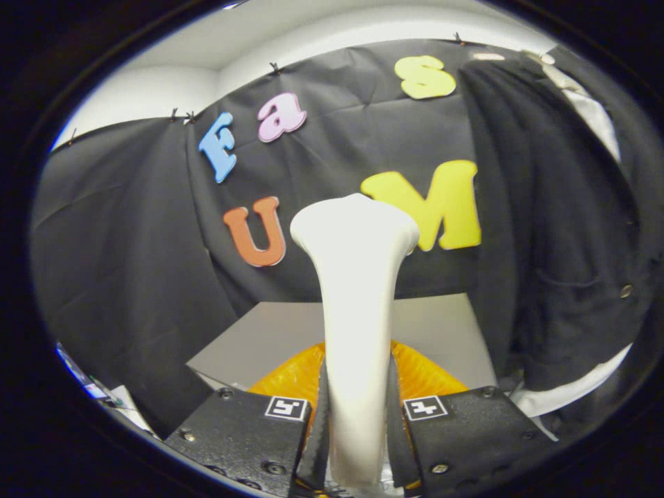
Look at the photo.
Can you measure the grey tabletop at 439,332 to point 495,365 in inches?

around 4.9 in

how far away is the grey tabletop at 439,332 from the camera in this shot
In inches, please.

around 12.5 in

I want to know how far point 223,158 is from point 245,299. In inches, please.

around 28.7 in

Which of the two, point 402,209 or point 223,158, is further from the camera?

point 223,158

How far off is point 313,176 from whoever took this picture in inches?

around 27.7 in

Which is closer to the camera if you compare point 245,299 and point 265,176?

point 265,176

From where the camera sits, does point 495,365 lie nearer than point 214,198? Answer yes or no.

yes

